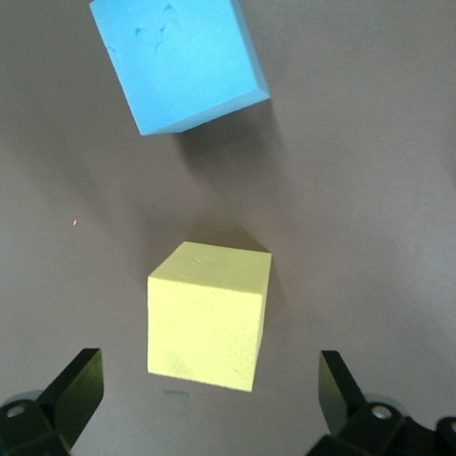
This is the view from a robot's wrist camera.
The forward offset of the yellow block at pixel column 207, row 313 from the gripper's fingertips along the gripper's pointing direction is 25 millimeters.
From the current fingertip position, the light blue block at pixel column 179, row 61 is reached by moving 14 millimeters left, 137 millimeters up and 8 millimeters forward.
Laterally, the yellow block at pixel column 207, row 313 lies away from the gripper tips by 3 millimeters left.
